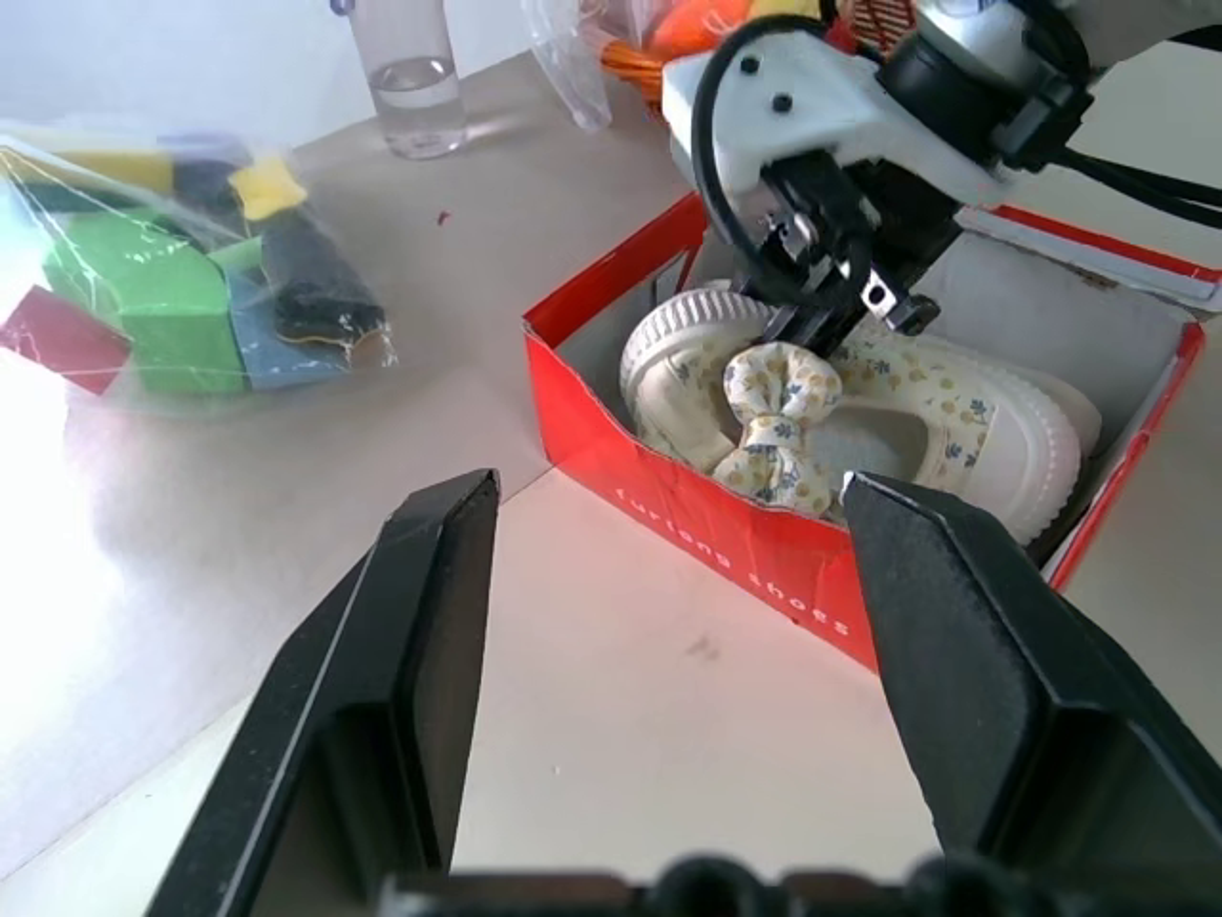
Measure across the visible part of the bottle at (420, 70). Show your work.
Real span ≈ 5.7 cm
Opposite edges: (369, 82), (453, 64)
Apparent span = sqrt((453 - 369)^2 + (82 - 64)^2) = 86 px
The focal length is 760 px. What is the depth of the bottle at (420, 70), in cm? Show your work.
Distance = focal length * real span / apparent span = 760 * 5.7 / 86 = 50.4 cm
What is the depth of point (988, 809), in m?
0.07
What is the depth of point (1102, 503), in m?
0.24
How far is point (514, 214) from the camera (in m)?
0.48
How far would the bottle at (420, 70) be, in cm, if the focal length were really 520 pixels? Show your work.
Distance = focal length * real span / apparent span = 520 * 5.7 / 86 = 34.5 cm
